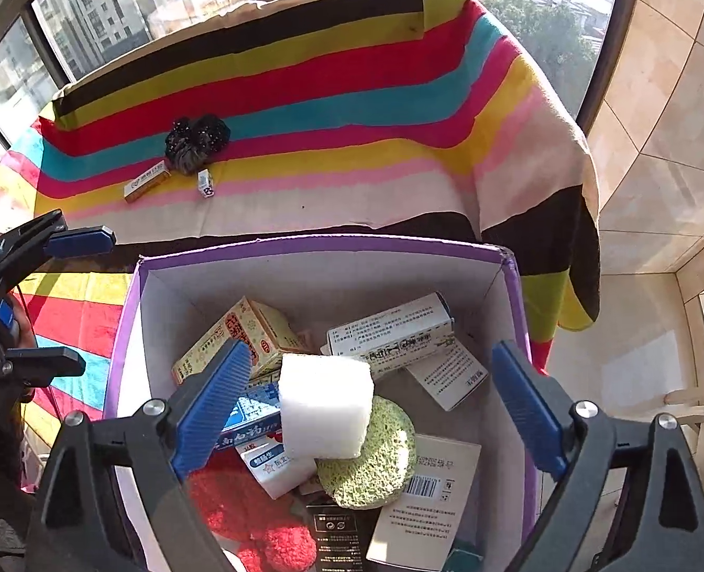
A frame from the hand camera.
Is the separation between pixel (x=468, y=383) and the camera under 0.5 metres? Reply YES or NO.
YES

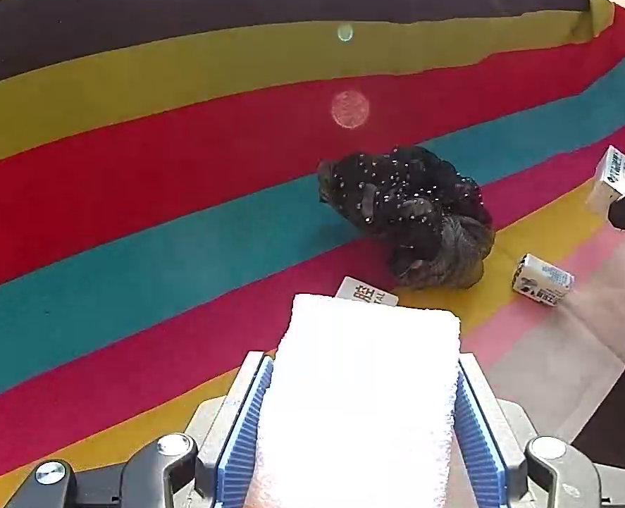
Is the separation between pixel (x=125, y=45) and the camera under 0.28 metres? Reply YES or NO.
YES

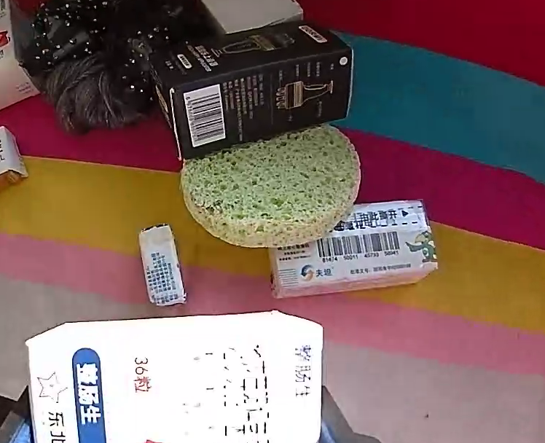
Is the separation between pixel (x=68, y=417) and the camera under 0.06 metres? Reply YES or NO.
NO

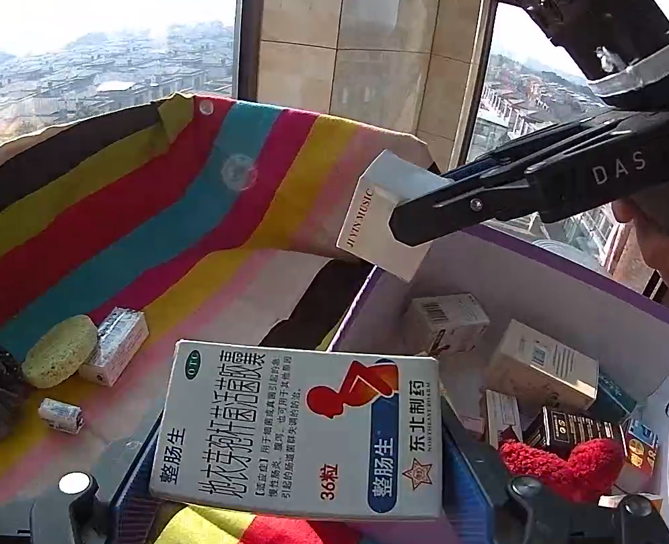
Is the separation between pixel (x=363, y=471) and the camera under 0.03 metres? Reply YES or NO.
NO

